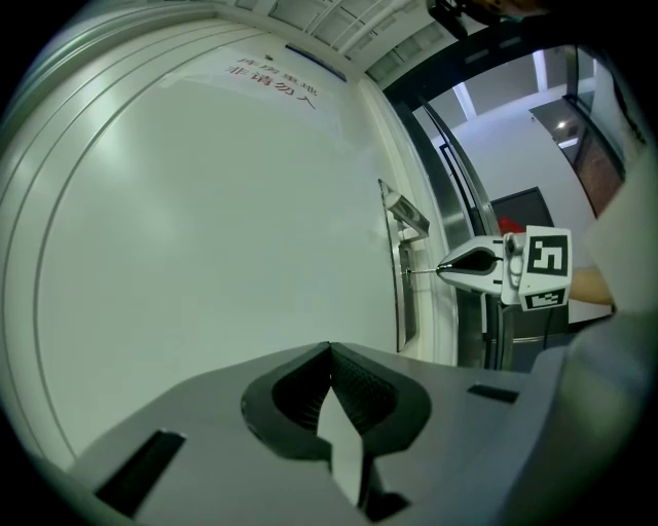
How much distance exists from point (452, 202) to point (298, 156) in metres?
0.662

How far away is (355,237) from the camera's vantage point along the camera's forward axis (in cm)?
21.7

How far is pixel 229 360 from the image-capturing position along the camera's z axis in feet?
0.332

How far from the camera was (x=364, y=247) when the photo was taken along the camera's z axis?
225 millimetres

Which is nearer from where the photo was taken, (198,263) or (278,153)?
(198,263)

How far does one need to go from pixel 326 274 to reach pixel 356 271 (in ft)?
0.161

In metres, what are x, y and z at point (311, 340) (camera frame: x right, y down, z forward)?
(-0.020, 0.078, 0.147)

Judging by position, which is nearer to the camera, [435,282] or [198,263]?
[198,263]

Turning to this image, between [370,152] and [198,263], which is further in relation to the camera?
[370,152]

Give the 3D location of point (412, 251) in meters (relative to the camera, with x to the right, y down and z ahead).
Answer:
(0.175, -0.027, 0.307)

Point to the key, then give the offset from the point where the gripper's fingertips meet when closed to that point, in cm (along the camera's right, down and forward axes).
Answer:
(422, 270), offset (18.3, -3.9, 18.6)

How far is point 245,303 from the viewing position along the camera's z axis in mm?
119

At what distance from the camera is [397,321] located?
23.8 cm

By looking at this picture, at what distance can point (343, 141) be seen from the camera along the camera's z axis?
264mm

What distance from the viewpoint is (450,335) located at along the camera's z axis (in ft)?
0.939

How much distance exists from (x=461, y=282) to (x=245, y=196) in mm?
302

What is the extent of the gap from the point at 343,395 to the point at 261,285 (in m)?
0.108

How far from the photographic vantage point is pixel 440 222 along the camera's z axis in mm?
366
